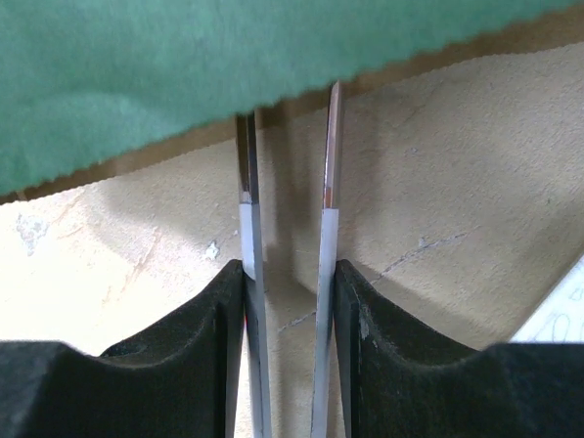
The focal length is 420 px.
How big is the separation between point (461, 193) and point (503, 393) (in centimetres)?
11.8

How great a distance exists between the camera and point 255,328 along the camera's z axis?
5.53 inches

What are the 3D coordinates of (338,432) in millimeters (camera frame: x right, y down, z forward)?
(17, 79, 155)

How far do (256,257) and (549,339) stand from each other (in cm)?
9.8

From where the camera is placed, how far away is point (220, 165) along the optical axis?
16.2 cm

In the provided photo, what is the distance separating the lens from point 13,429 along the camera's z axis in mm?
30

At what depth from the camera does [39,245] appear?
183 millimetres

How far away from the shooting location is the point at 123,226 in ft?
0.566

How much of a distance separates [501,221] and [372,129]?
0.053m

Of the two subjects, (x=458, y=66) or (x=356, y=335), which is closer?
(x=356, y=335)

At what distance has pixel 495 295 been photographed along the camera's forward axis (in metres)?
0.140

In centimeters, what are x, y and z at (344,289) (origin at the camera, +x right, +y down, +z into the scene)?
(1.4, 1.9, 11.5)

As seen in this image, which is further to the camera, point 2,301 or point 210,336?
point 2,301

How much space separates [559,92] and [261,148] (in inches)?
3.97

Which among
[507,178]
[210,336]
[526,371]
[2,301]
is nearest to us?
[526,371]

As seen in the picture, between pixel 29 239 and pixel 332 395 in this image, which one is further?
pixel 29 239

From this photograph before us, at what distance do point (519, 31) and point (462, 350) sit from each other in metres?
0.114

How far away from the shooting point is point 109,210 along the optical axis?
0.571ft

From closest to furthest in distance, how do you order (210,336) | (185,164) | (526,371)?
(526,371)
(210,336)
(185,164)

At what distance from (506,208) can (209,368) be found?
0.111 metres

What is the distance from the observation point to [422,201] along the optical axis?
145 mm

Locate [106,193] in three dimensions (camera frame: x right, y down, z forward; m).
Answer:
(-0.077, -0.011, 0.174)

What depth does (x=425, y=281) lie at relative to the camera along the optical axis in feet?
0.478
